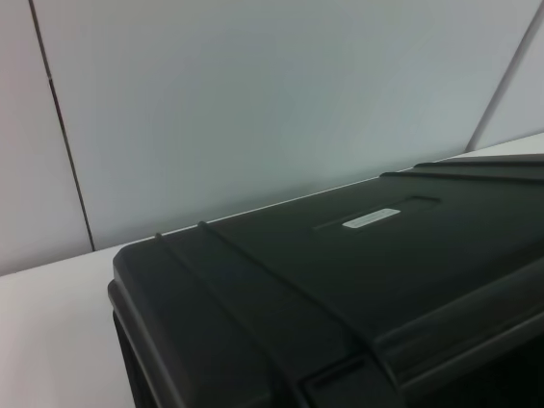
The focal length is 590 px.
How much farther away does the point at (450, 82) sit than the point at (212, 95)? 0.101 m more distance.
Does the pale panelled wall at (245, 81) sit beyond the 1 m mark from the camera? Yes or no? no
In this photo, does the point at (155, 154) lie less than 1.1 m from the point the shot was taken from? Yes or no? yes
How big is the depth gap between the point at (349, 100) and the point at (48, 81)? About 0.124 m further away.
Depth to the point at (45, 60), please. Depth: 0.345 m.
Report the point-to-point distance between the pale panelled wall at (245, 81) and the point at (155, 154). Approximately 0.086 m.
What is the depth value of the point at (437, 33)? Maybe 0.464 m.
